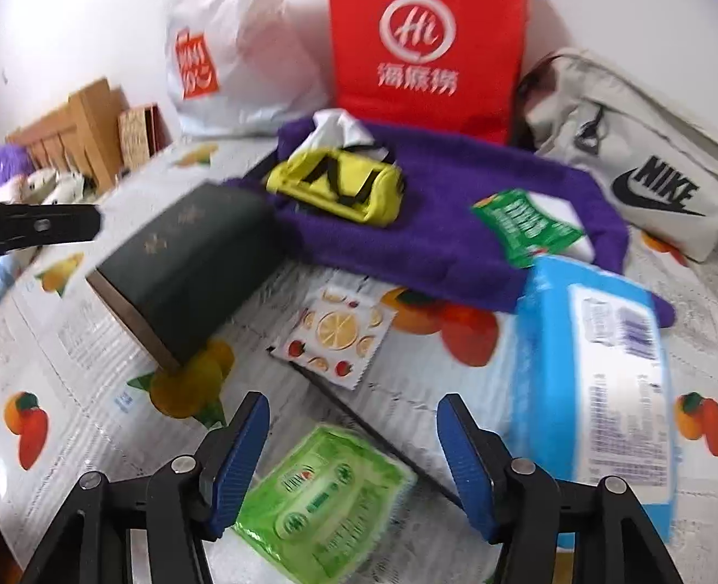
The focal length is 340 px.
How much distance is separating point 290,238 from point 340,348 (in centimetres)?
8.9

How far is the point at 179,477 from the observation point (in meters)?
0.06

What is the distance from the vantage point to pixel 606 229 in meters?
0.24

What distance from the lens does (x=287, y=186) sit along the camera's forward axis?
26.8 cm

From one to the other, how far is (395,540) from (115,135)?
1.05 m

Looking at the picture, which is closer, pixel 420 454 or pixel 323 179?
pixel 420 454

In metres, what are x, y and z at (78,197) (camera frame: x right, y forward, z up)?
(-0.966, 0.832, 0.348)

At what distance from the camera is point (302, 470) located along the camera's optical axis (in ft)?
0.42

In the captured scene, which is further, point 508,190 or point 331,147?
point 331,147

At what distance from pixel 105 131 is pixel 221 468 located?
1.01 meters

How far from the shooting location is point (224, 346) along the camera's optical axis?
0.21 m

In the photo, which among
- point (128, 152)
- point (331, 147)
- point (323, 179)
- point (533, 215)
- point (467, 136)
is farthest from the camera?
point (128, 152)

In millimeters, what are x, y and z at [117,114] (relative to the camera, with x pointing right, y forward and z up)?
(-665, 658, 510)

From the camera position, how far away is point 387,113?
387mm

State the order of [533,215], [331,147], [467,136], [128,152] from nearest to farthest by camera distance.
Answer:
[533,215] → [331,147] → [467,136] → [128,152]

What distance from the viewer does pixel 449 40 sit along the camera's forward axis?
0.936 feet

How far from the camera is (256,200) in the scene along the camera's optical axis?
8.33 inches

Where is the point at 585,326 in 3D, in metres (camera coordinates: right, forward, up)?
(0.115, 0.142, -0.016)

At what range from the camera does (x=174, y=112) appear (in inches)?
25.33

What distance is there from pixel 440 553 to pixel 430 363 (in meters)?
0.11

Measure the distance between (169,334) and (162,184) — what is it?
0.29 meters

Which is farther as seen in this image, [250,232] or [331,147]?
[331,147]

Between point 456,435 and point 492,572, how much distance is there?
105mm
